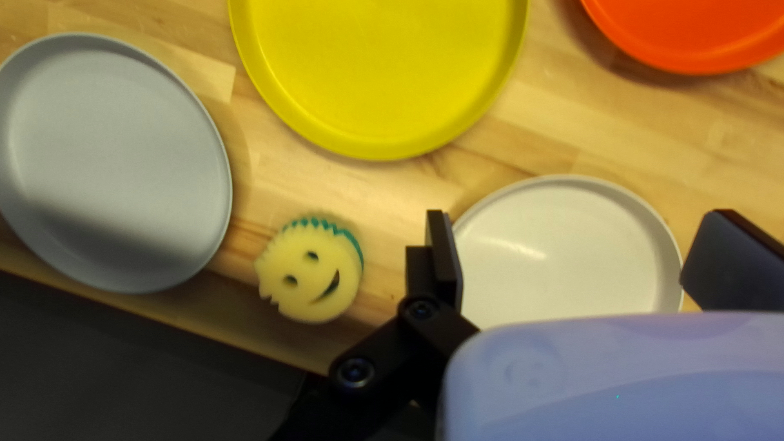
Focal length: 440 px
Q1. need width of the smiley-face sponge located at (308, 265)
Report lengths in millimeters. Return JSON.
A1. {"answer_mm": 99}

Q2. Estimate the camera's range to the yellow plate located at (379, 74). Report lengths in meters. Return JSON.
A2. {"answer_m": 0.396}

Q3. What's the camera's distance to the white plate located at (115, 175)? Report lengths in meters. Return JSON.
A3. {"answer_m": 0.445}

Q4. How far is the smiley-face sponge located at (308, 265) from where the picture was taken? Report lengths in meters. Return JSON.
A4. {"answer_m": 0.421}

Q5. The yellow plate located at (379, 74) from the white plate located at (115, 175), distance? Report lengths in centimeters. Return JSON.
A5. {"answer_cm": 28.7}

